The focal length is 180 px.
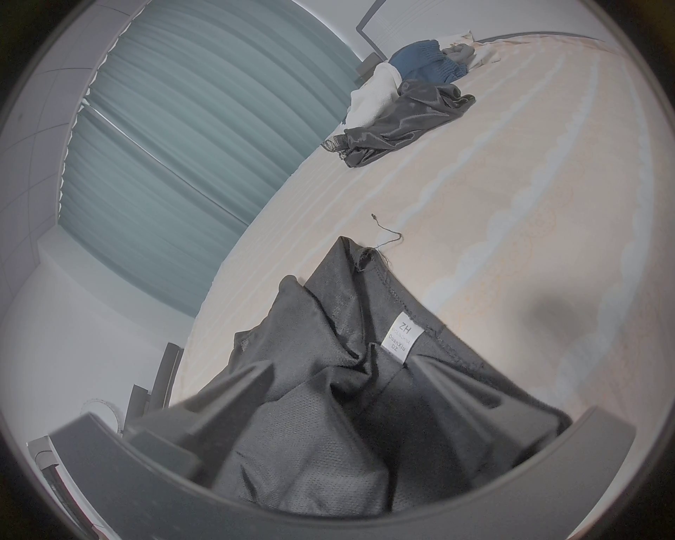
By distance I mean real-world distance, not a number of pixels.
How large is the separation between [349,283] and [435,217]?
83 mm

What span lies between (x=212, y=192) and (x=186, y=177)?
10.80 inches

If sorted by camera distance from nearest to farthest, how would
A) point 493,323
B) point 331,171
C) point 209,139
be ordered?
point 493,323, point 331,171, point 209,139

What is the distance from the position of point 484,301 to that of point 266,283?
302 millimetres

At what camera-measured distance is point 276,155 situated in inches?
50.45

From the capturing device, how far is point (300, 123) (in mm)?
1173

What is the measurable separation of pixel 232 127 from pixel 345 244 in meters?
1.622

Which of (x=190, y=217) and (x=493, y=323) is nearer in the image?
(x=493, y=323)

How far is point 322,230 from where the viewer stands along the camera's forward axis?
253 mm

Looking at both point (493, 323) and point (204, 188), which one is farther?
point (204, 188)

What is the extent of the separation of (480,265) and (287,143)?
1604mm

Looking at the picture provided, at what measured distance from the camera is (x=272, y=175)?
53.79 inches

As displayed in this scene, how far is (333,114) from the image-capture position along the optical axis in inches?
46.27

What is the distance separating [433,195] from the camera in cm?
13.9

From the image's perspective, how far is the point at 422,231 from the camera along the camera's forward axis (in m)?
0.130

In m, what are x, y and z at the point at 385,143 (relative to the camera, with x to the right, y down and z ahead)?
(0.070, -0.185, 0.229)

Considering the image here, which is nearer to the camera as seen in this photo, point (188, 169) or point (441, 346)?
point (441, 346)

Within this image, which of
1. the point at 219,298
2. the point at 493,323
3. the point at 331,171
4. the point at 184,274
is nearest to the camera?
the point at 493,323

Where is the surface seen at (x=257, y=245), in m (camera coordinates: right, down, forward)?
(-0.254, -0.080, 0.552)

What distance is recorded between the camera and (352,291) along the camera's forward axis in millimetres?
130

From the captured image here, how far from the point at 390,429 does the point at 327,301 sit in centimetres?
9.8

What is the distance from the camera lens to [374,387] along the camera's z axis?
8.7cm

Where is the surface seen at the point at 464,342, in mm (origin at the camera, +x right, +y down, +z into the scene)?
(63, 35, 75)
